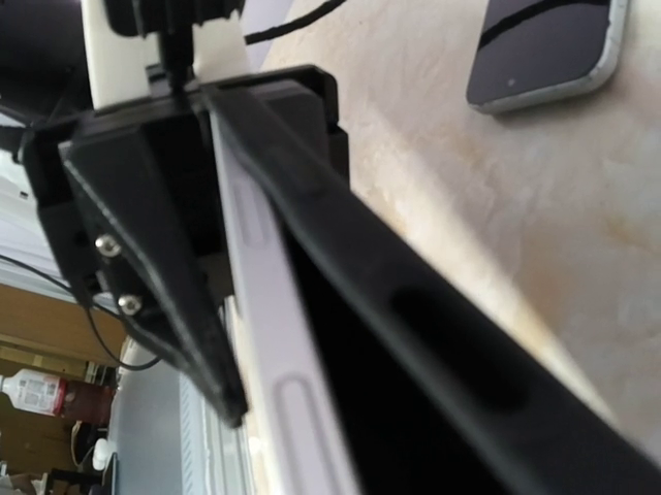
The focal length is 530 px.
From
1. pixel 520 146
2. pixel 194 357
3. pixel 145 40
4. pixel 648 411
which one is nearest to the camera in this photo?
pixel 194 357

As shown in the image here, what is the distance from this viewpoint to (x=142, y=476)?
1.861 ft

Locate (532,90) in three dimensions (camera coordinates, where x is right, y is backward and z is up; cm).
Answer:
(7.4, -17.7, 5.6)

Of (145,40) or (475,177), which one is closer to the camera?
(145,40)

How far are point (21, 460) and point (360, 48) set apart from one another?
139.94 inches

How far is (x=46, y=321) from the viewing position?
152.1cm

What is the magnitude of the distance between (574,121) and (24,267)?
78.3 cm

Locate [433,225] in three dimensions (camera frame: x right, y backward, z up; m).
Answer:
(0.047, -0.228, 0.010)

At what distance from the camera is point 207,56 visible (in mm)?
154

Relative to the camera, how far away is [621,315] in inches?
5.35

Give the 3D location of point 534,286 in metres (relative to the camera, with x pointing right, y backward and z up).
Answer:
(0.069, -0.168, -0.013)

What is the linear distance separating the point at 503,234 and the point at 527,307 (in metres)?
0.032

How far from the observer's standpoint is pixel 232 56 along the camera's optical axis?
15.9cm

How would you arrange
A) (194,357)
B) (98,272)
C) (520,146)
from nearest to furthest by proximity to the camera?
(194,357) < (98,272) < (520,146)

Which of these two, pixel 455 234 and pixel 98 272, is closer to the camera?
pixel 98 272

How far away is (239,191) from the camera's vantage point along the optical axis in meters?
0.081

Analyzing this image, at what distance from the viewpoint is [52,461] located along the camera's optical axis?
10.106 ft

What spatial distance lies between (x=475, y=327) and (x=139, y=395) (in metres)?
0.729

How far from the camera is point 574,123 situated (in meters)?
0.170

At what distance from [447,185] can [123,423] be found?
0.717 m

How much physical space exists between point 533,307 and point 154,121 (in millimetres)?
129

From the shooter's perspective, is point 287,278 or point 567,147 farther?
point 567,147

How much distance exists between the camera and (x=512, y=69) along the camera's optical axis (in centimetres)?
19.0
